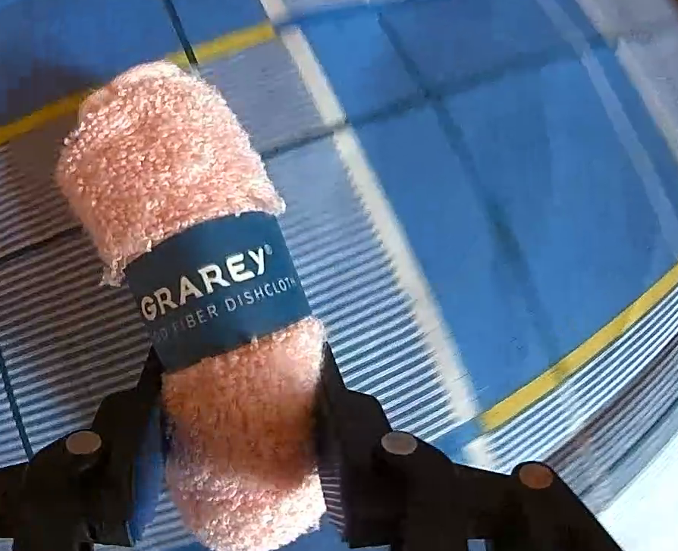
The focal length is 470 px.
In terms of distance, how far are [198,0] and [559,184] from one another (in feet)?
0.565

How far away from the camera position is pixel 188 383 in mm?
94

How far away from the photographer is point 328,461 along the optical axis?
0.089m

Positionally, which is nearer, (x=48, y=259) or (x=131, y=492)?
(x=131, y=492)

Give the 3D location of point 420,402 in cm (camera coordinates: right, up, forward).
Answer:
(2.8, -4.2, 15.1)

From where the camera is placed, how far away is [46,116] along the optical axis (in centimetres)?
14.2

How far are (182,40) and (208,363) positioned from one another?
5.27 inches

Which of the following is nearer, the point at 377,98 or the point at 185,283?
the point at 185,283

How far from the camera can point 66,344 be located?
130 mm

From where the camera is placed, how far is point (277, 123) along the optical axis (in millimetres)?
161

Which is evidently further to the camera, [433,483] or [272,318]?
[272,318]

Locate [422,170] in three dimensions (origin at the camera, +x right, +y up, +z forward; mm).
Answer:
(32, 38, 170)

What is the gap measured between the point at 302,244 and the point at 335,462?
8.6cm

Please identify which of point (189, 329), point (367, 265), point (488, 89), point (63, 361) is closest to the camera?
point (189, 329)

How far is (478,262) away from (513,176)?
0.135ft

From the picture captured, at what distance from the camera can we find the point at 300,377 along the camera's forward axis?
99 mm

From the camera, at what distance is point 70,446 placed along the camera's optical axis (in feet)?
0.226

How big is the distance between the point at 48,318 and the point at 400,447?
117mm

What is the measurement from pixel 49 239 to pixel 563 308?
191 millimetres

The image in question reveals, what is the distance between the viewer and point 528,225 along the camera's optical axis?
0.174 metres

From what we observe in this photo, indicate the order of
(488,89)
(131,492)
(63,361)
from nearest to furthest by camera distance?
(131,492) < (63,361) < (488,89)

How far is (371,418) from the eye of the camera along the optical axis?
0.092m

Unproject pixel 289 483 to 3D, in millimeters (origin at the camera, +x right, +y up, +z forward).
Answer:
(-9, -46, 96)
